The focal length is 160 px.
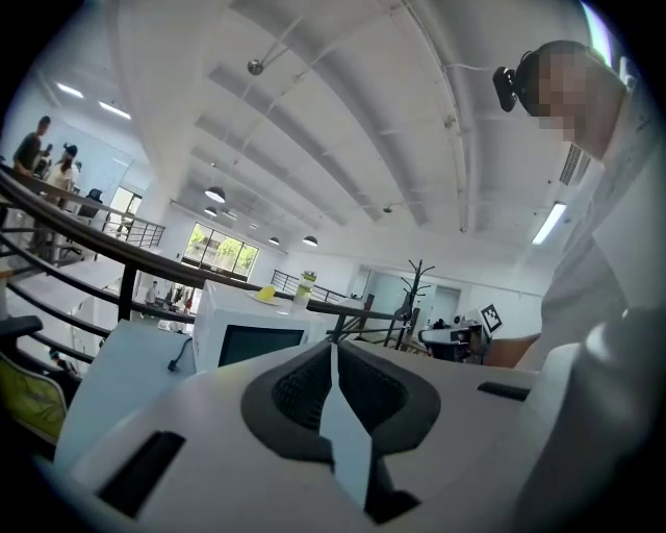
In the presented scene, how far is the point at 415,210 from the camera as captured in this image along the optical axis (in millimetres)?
3598

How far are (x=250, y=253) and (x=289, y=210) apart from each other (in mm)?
2904

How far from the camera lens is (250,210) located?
633.7 cm

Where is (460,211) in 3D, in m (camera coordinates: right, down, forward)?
(2.594, -1.097, 2.644)

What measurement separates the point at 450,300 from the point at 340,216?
4.857 metres

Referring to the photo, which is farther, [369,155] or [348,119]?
[369,155]

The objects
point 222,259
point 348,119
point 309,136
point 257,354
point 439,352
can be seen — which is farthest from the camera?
point 222,259

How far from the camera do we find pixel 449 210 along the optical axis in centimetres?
306.4

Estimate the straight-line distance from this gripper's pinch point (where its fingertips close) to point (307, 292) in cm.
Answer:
59.4

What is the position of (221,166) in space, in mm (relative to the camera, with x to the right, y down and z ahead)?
(-3484, -3066, 3782)

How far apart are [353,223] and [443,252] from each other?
331.1 cm

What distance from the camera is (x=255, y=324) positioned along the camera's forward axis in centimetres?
39.7

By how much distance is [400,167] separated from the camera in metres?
2.616

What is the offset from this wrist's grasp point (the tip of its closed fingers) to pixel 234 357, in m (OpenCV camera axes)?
(-0.286, 0.205, 0.251)

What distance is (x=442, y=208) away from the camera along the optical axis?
3124mm

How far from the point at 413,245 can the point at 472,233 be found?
5.269 feet

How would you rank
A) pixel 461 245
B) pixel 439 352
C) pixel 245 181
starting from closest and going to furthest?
1. pixel 439 352
2. pixel 461 245
3. pixel 245 181

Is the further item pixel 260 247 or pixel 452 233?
pixel 260 247

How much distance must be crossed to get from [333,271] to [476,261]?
434.1 cm

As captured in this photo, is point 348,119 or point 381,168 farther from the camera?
point 381,168

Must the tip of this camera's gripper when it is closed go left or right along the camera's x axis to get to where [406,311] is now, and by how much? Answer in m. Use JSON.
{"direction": "right", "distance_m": 0.741}

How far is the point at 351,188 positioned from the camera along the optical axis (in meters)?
3.903

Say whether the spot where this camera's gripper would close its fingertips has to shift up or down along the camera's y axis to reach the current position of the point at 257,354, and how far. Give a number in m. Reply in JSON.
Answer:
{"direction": "down", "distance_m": 0.219}

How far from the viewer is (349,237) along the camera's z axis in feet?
18.736

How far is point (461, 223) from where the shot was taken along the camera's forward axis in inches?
116.81

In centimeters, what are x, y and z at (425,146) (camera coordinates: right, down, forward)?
(144.8, -189.6, 195.3)

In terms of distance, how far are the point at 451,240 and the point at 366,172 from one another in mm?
2794
